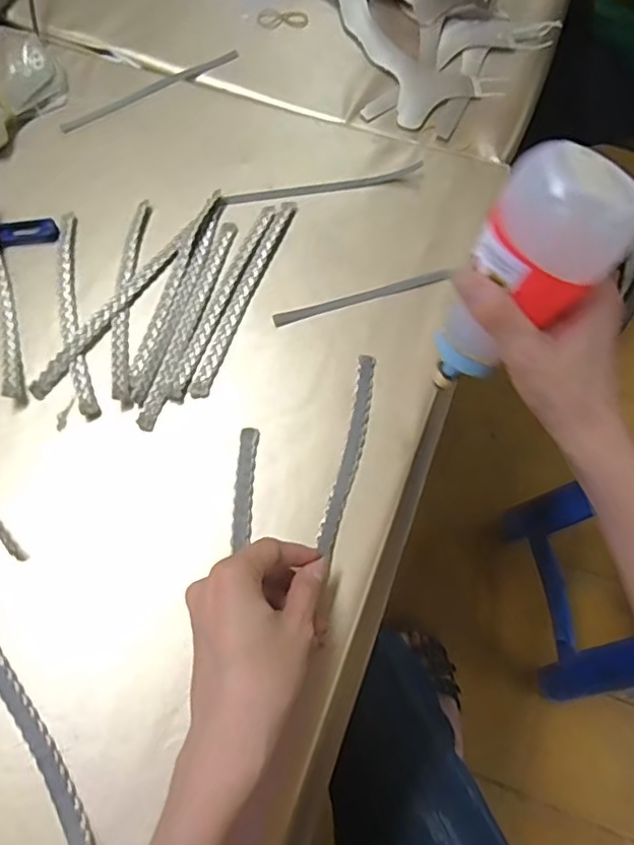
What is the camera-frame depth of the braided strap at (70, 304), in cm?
46.4
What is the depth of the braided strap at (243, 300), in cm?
47.6
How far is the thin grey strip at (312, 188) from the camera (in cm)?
52.1
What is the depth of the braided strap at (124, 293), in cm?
47.1
